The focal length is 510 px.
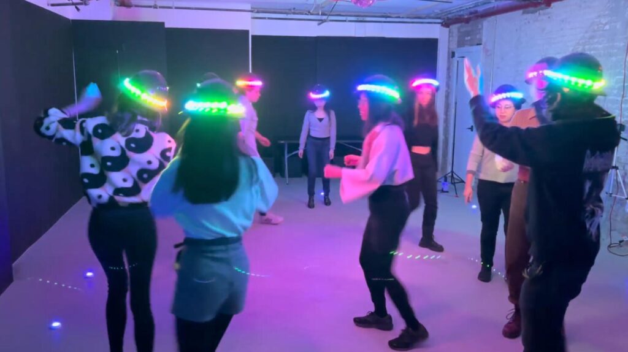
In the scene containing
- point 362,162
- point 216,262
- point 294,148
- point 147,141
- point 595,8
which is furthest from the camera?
point 294,148

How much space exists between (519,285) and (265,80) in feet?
21.4

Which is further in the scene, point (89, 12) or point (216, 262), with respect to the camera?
point (89, 12)

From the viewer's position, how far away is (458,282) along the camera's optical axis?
4.09 m

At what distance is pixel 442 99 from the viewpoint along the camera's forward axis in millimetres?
9391

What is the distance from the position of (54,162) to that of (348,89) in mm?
5077

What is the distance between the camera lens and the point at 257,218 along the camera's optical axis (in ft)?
20.0

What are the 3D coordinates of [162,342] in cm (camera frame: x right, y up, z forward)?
(-90, -99, 305)

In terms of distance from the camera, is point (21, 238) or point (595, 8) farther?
point (595, 8)

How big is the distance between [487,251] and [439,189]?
3904mm

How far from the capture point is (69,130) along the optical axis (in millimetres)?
2365

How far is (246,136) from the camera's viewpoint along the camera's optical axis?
5.06m

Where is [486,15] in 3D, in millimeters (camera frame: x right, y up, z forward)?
(2491, 2314, 7387)

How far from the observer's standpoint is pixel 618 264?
4547 mm

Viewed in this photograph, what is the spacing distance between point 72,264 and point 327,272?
2199 millimetres

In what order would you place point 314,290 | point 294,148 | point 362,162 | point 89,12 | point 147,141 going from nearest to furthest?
point 147,141, point 362,162, point 314,290, point 89,12, point 294,148

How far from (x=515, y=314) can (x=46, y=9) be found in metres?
5.73

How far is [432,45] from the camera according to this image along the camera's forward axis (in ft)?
30.2

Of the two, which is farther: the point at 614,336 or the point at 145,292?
the point at 614,336

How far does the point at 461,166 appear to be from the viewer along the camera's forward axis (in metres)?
8.80

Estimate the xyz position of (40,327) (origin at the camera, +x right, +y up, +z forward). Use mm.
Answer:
(-1726, -959, 3234)

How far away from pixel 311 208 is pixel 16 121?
345cm

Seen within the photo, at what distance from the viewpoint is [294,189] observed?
26.2 feet
